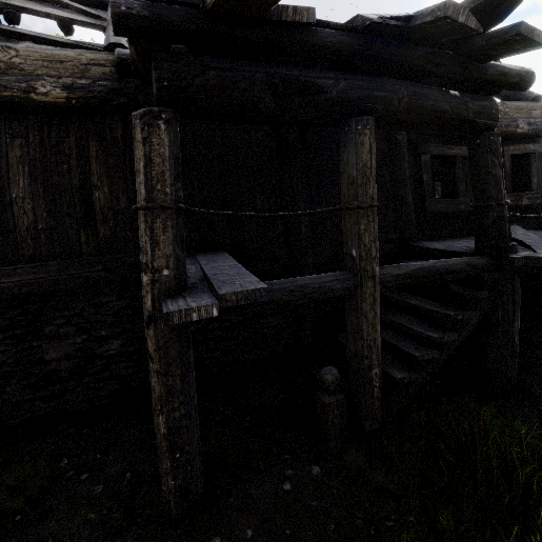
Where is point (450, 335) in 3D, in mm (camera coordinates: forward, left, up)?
(4365, -2440, -870)

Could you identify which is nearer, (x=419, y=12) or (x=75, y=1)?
(x=419, y=12)

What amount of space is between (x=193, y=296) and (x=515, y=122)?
28.0ft

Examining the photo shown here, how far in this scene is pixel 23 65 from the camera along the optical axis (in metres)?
4.70

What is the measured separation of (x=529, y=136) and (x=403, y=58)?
6296mm

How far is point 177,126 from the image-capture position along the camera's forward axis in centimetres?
332

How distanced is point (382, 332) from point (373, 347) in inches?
50.3

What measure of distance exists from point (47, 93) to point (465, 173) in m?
7.85

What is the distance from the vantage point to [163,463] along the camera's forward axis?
3.54 metres

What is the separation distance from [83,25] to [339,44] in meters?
5.21

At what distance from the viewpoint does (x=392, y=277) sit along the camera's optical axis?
4131mm

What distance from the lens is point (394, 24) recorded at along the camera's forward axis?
3.24 m

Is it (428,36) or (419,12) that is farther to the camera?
(428,36)

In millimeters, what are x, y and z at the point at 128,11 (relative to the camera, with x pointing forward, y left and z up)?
(2843, 1155, 2146)

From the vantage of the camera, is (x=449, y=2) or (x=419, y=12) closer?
(x=449, y=2)

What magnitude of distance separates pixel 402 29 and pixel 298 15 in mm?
1190

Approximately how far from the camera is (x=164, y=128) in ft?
10.5

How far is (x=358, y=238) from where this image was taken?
3929 mm

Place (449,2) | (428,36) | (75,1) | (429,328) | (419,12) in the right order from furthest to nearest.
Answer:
(75,1)
(429,328)
(428,36)
(419,12)
(449,2)

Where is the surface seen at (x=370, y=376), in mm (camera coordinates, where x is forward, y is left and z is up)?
(4118, -1264, -1311)

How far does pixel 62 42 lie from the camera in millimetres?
5564

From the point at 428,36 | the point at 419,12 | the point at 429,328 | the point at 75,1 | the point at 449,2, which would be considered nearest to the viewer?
the point at 449,2

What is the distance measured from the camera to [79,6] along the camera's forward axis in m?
6.98
